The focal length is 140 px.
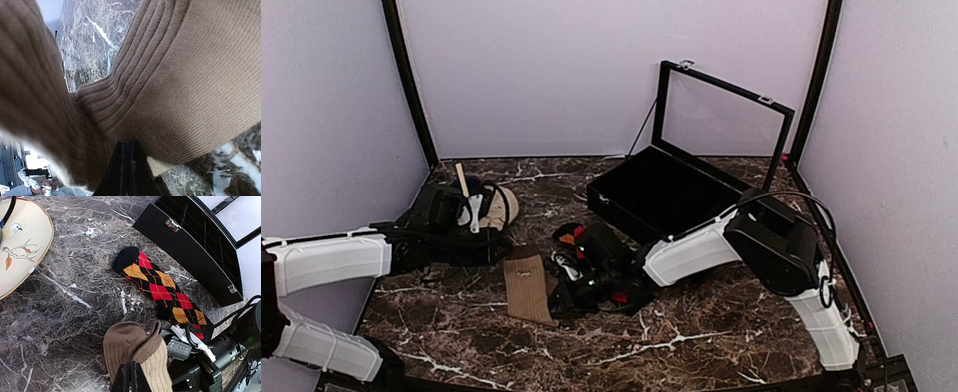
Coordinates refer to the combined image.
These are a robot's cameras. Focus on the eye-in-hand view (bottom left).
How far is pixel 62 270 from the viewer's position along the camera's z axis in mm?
195

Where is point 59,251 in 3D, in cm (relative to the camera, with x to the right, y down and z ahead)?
(-10.9, -6.9, 20.0)

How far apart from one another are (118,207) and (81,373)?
344 mm

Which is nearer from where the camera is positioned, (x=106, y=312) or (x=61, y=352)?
(x=61, y=352)

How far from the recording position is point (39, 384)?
132 mm

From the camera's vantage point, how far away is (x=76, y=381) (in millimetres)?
155

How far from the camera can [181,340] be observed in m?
0.153

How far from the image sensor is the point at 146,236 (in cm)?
29.4

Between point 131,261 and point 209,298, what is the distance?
0.251m

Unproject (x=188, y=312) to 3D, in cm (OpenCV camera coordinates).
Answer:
(13.0, 3.9, 27.6)

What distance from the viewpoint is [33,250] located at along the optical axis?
16.9 centimetres

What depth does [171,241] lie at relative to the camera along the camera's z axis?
0.275 m

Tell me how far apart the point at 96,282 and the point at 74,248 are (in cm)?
7.0

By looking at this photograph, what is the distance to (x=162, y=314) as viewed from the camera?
244mm

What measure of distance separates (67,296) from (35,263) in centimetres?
6.4

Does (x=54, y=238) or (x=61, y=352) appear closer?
(x=61, y=352)

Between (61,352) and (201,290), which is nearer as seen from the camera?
(61,352)
